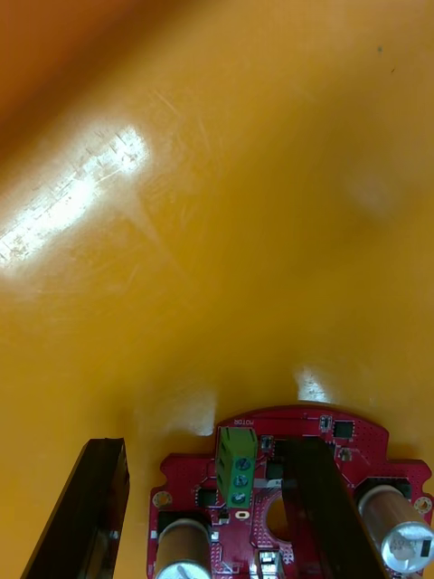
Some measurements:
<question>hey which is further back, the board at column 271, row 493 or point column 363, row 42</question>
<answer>The board at column 271, row 493.</answer>
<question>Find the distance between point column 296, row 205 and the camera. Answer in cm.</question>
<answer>9.1 cm.</answer>
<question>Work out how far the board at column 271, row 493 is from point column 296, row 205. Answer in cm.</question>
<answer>8.6 cm.</answer>
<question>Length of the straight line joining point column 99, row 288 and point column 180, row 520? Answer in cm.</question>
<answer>7.5 cm.</answer>
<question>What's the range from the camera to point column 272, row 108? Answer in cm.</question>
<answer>8.4 cm.</answer>
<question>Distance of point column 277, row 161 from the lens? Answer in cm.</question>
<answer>8.8 cm.</answer>
